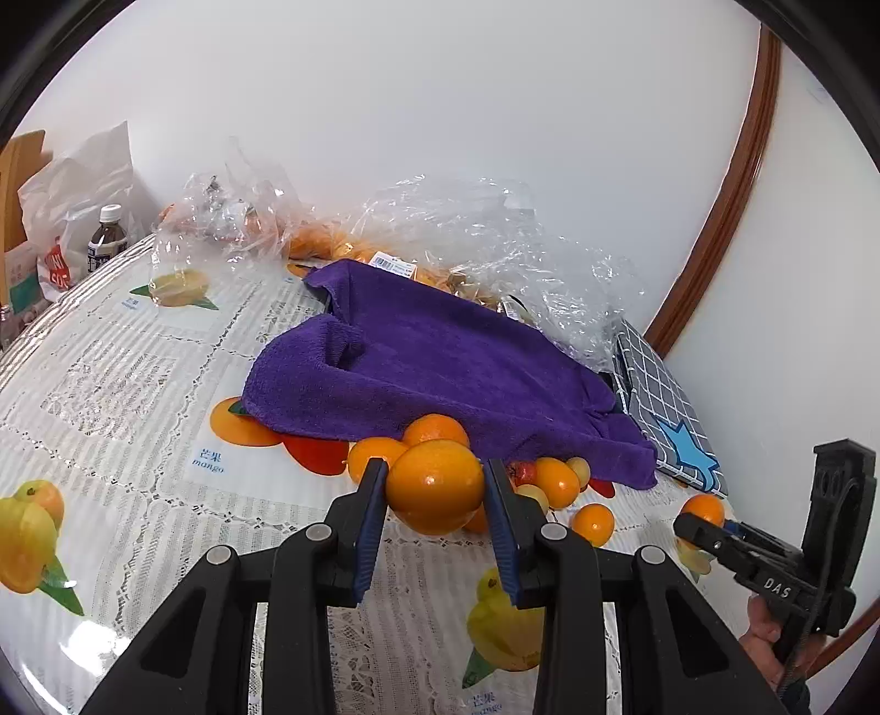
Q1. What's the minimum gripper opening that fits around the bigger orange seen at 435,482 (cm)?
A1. Around 3.1 cm.

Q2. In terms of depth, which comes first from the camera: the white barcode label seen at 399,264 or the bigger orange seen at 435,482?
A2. The bigger orange.

